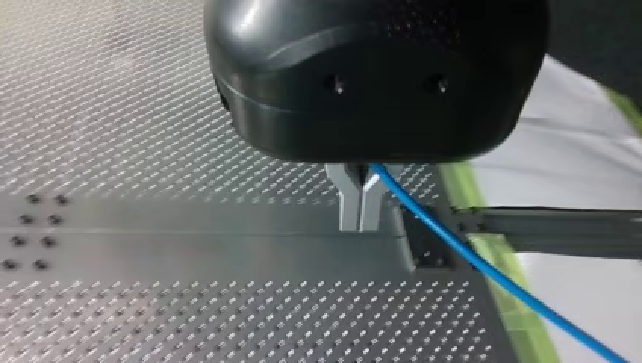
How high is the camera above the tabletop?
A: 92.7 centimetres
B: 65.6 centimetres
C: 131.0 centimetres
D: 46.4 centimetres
D

